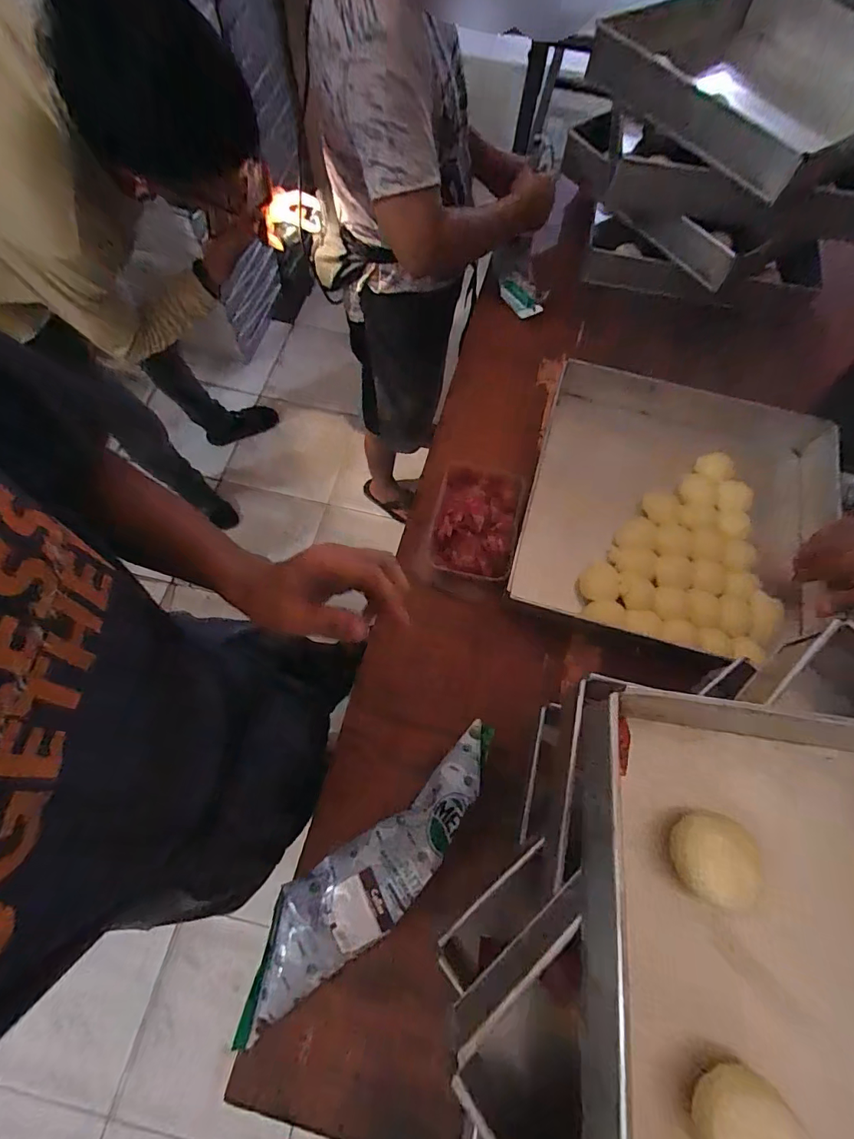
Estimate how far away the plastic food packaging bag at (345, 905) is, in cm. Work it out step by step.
Edges: (486, 726), (235, 1050)
True size ~ 42.4 cm
Size in the image = sqrt((486 - 235)**2 + (1050 - 726)**2) = 410 px
Focal length ~ 460 px
Depth = focal length * true size / size in the image = 460 * 42.4 / 410 = 47.6 cm
